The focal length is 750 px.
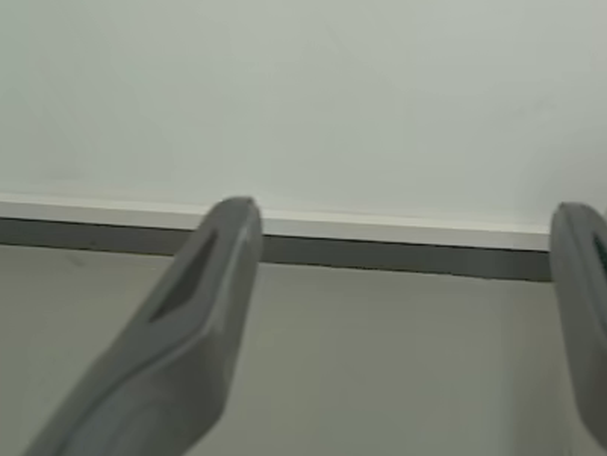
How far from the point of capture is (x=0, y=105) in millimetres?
814

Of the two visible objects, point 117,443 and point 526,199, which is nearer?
point 117,443

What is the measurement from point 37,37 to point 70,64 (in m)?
0.039

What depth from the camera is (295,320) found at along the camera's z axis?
782 millimetres

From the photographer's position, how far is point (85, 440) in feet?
0.251

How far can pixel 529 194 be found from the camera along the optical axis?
73.5cm

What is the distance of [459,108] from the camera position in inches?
27.41

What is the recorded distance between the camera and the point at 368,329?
76.1 centimetres

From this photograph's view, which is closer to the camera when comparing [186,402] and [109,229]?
[186,402]

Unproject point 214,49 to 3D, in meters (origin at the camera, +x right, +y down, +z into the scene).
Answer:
(-0.085, -0.172, 0.719)

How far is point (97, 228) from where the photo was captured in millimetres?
876

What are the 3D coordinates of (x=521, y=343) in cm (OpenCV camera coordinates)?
(21.6, 11.5, 72.7)

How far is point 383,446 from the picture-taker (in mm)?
650

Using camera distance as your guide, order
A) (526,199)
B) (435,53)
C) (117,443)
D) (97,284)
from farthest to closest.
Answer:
(97,284) → (526,199) → (435,53) → (117,443)

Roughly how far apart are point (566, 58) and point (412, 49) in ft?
0.466

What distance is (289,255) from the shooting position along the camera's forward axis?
2.751ft

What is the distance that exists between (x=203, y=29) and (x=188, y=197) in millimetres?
198

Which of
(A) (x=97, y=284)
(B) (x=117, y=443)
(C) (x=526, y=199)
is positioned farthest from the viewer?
(A) (x=97, y=284)

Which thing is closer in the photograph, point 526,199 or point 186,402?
point 186,402

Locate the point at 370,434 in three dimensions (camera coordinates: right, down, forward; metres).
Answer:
(0.059, 0.179, 0.661)

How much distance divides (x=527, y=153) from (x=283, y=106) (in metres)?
0.246

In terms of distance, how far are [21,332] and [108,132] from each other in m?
0.219

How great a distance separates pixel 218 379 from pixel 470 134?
65.1 cm
